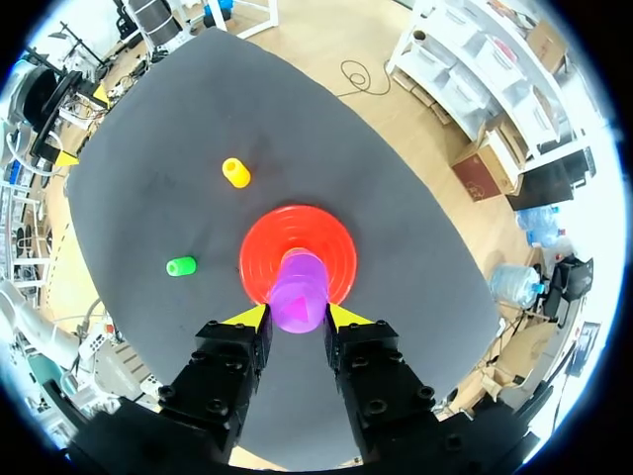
Need depth of the spot at pixel (450, 154) from the camera. Reply in plain English.
Approximately 110.1 cm.

How far is the spot at pixel (448, 128) located from the spot at pixel (470, 142)? Reply in plain English.
It comes to 22.6 cm.

What is the depth value of the spot at pixel (387, 94)? Reply in plain English.
The camera is 112.4 cm from the spot at pixel (387, 94).

What is the direct line distance between the spot at pixel (142, 208) and the spot at pixel (307, 196)? Reply in plain English.
approx 32.2 cm

Estimate how far from the lens the spot at pixel (448, 128) is. Reply in plain English.
Its depth is about 110.7 cm.

Seen from the camera, which is farther off, the spot at pixel (307, 196) or the spot at pixel (470, 142)? Reply in plain English.
The spot at pixel (470, 142) is further.

For this image, determine the depth of the spot at pixel (314, 368). Reply in plain English.
Its depth is about 30.8 cm.

